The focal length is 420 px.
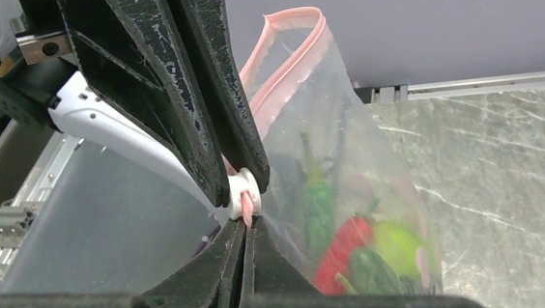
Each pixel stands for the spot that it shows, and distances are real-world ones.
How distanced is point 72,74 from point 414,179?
40.2 cm

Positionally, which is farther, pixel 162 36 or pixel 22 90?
pixel 22 90

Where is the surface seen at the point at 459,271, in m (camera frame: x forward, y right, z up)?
(0.427, 0.191, -0.120)

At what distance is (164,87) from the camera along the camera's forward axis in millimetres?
126

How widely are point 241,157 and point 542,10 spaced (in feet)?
1.789

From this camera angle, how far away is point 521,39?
55.5 cm

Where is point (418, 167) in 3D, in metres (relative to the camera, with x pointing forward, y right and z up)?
(0.519, 0.180, -0.017)

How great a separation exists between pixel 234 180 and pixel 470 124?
48.1cm

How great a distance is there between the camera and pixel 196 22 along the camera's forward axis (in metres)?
0.124

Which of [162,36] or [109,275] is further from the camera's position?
[109,275]

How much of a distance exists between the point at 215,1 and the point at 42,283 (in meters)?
0.614

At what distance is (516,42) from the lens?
561 millimetres

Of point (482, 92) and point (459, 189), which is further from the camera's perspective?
point (482, 92)

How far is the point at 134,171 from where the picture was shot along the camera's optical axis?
2.222 feet

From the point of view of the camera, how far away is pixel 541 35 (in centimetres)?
54.5

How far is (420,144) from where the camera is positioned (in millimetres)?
539

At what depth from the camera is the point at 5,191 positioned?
871 mm

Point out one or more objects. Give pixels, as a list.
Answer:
- green pepper (318, 206)
- green apple (399, 246)
- pink zipper (294, 68)
- red chilli (341, 248)
- bag (373, 134)
